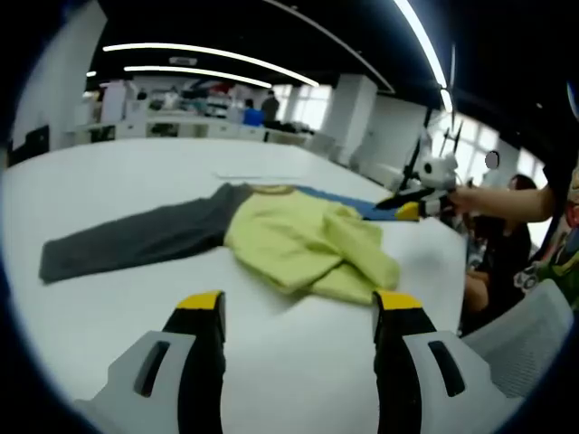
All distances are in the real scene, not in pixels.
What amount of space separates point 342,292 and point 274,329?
9.4 cm

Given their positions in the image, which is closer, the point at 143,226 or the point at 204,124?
the point at 143,226

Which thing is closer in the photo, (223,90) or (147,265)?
(147,265)

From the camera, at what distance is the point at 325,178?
701mm

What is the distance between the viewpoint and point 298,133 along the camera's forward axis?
2897 mm

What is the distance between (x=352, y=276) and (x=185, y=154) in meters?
0.645

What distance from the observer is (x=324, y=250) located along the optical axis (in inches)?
10.81

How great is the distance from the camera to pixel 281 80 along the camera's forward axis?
5.256 metres

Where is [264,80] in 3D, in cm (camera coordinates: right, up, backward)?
(-109.3, 439.0, -525.2)

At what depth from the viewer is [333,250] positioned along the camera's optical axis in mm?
273

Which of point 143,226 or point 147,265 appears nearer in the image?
point 147,265

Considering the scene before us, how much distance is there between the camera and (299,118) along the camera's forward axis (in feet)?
17.396

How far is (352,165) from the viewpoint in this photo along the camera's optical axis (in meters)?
4.040

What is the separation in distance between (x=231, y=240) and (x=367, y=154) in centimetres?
501.3

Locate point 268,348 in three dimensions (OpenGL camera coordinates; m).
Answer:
(-0.026, -0.120, -0.137)

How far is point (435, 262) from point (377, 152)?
472.9cm

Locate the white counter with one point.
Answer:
(99, 171)

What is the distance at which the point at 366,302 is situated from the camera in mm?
208
